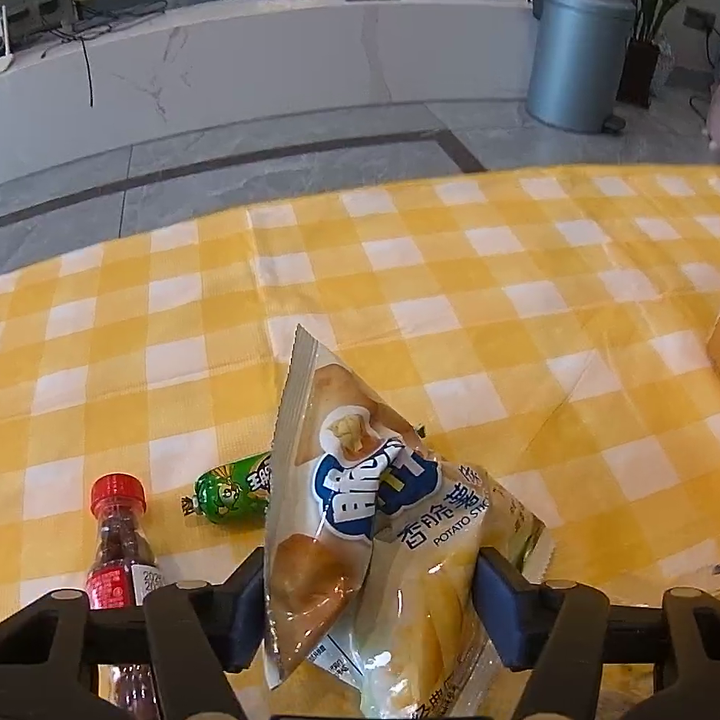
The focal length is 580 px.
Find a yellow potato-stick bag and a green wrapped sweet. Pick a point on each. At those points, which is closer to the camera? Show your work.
Yellow potato-stick bag: at (379, 542), depth ≈ 13.2 cm
Green wrapped sweet: at (233, 500), depth ≈ 20.8 cm
Compare the depths: 13.2 < 20.8
Closer: yellow potato-stick bag
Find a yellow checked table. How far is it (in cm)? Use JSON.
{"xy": [456, 273], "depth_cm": 31.9}
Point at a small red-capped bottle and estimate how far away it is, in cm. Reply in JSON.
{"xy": [120, 542], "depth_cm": 19.9}
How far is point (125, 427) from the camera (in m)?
0.251
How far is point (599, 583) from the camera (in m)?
0.213
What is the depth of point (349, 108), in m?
1.341
